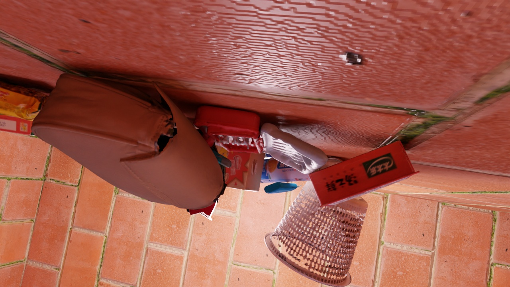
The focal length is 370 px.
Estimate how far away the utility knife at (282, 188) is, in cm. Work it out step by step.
Edge pixels: (264, 189), (297, 185)
True size parallel to the image plane: about 7.3 cm
Apparent size = sqrt((297 - 264)^2 + (189 - 185)^2) = 33 px
Depth = focal length * true size / apparent size = 370 * 7.3 / 33 = 81.8 cm
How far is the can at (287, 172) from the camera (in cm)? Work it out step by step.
Edge pixels: (260, 179), (309, 177)
True size parallel to the image plane: about 10.3 cm
Apparent size = sqrt((309 - 260)^2 + (179 - 177)^2) = 49 px
Depth = focal length * true size / apparent size = 370 * 10.3 / 49 = 77.8 cm
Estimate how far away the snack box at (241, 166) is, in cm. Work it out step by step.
Edge pixels: (216, 147), (264, 155)
True size parallel to the image plane: about 10.2 cm
Apparent size = sqrt((264 - 216)^2 + (155 - 147)^2) = 49 px
Depth = focal length * true size / apparent size = 370 * 10.2 / 49 = 77.0 cm
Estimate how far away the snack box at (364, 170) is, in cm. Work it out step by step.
Edge pixels: (315, 191), (408, 156)
True size parallel to the image plane: about 12.3 cm
Apparent size = sqrt((408 - 315)^2 + (191 - 156)^2) = 99 px
Depth = focal length * true size / apparent size = 370 * 12.3 / 99 = 46.0 cm
